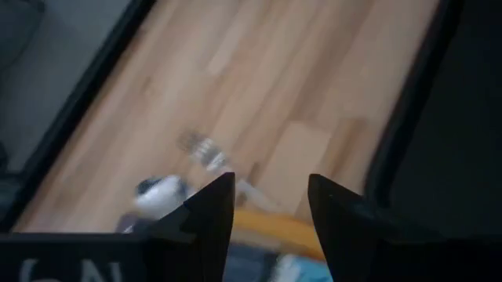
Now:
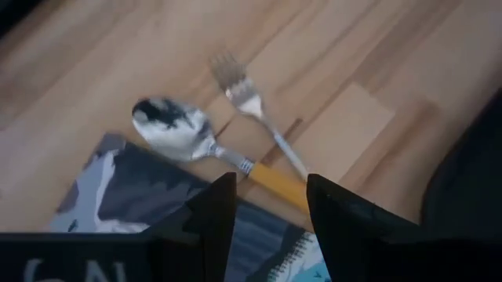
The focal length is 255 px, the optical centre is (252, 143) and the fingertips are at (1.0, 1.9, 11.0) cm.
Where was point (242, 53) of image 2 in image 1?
[203, 124]
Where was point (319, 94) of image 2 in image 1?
[267, 138]
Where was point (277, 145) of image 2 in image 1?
[241, 192]
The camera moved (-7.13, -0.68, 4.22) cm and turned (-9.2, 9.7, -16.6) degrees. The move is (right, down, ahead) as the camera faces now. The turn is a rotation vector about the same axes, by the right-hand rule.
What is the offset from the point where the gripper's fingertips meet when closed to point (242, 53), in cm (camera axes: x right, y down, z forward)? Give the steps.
Match in image 1: (203, 124)
Lens distortion: small
Without the rotation = (203, 124) rotated by (9.2, -9.7, 16.6) degrees = (169, 60)
Shift in x = 169 - 242 = -73 px
Pixels from centre = 169 - 252 = -83 px
Depth = (focal length * move right - pixels from centre * move ahead) / shift = (255 * (-7.13) - (-83) * 4.22) / (-73) = (-1818.15 - (-350.26)) / (-73) = -1467.89 / (-73) = 20.1 cm
Right of the camera = (x - centre x) * depth / focal length = (242 - 252) * 20.1 / 255 = -0.8 cm
Down from the camera = (y - centre y) * depth / focal length = (53 - 143) * 20.1 / 255 = -7.1 cm
Offset = (right, down, depth) - fingertips = (-0.8, -7.1, 20.1) - (1.0, 1.9, 11.0) = (-1.8, -9.0, 9.1) cm
Between the fingers? no
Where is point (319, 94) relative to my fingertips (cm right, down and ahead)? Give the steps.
Match in image 1: (267, 138)
Lens distortion: small
Without the rotation = (267, 138) rotated by (9.2, -9.7, 16.6) degrees = (231, 95)
Shift in x = 231 - 319 = -88 px
Pixels from centre = 231 - 252 = -21 px
Depth = (focal length * move right - pixels from centre * move ahead) / shift = (255 * (-7.13) - (-21) * 4.22) / (-88) = (-1818.15 - (-88.62)) / (-88) = -1729.53 / (-88) = 19.7 cm
Right of the camera = (x - centre x) * depth / focal length = (319 - 252) * 19.7 / 255 = 5.2 cm
Down from the camera = (y - centre y) * depth / focal length = (94 - 143) * 19.7 / 255 = -3.8 cm
Offset = (right, down, depth) - fingertips = (5.2, -3.8, 19.7) - (1.0, 1.9, 11.0) = (4.2, -5.7, 8.7) cm
Between the fingers? no
